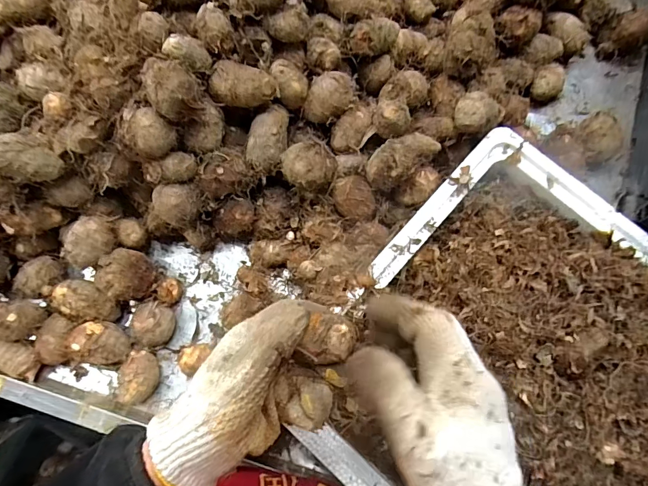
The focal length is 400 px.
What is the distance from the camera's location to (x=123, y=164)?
0.40 metres

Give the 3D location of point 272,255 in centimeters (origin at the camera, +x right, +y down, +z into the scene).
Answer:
(-5.6, 1.3, 43.5)

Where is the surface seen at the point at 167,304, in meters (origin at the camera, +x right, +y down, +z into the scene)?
(-0.170, 0.066, 0.436)

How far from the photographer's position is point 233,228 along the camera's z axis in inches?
16.82

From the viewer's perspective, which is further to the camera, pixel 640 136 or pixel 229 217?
pixel 640 136

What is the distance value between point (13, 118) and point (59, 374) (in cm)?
26.7

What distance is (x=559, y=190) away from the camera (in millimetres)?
434

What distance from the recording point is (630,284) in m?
0.38

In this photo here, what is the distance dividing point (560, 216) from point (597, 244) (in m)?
0.04

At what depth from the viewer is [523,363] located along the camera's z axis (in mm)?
371

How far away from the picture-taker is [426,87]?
17.51 inches

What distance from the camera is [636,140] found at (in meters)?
0.49

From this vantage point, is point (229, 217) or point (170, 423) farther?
point (229, 217)

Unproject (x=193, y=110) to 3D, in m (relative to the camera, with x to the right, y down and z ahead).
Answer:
(-0.115, -0.117, 0.356)

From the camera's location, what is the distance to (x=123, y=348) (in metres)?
0.42

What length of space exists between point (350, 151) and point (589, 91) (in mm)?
333

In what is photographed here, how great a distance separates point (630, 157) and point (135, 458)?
596mm

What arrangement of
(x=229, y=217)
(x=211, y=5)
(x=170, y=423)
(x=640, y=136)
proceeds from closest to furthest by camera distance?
(x=170, y=423)
(x=211, y=5)
(x=229, y=217)
(x=640, y=136)

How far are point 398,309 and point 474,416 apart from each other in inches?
2.93

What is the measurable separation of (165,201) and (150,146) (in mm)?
57

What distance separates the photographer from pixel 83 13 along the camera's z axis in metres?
0.39

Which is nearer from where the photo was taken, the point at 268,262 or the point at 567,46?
the point at 268,262

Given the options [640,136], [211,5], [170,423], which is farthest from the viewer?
[640,136]
